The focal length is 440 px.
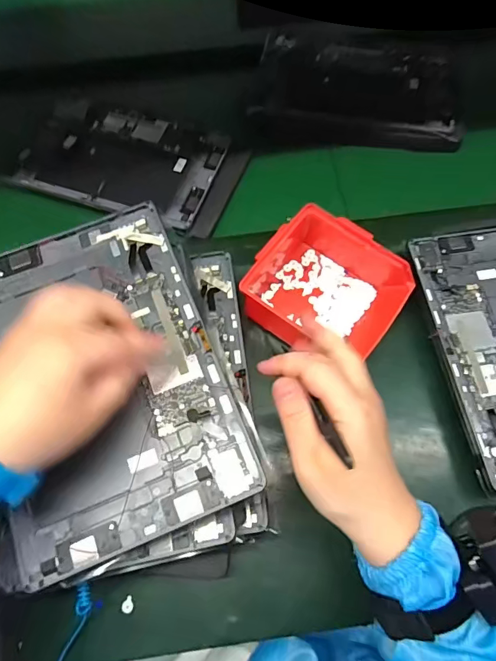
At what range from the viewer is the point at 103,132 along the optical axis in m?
0.551

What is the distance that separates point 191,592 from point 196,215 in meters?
0.379

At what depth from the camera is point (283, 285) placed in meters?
0.466

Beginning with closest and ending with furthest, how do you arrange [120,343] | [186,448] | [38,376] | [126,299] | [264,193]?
1. [38,376]
2. [120,343]
3. [186,448]
4. [126,299]
5. [264,193]

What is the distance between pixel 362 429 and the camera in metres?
0.251

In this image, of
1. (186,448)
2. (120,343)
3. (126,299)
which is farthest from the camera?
(126,299)

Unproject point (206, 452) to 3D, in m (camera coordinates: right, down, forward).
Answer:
(-0.029, 0.085, 0.304)

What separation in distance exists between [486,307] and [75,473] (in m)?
0.400

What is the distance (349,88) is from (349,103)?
0.025 meters

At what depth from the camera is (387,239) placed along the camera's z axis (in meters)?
0.463

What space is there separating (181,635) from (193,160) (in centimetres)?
49.1

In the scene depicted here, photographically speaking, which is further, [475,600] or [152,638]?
[152,638]

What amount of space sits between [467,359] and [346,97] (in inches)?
14.40

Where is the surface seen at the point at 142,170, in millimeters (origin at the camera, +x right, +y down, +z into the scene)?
(-128, -194, 529)

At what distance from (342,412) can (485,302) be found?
265 millimetres

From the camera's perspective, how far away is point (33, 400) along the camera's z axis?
0.230m

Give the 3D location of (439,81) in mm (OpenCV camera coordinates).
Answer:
(247, -322, 564)

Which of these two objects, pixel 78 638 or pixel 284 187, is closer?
pixel 78 638

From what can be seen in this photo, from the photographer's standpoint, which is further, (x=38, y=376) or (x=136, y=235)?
(x=136, y=235)

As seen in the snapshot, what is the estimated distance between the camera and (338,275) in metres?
0.470

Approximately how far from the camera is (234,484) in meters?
0.294

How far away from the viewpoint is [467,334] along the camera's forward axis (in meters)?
0.420

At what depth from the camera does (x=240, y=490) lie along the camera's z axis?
0.959 ft
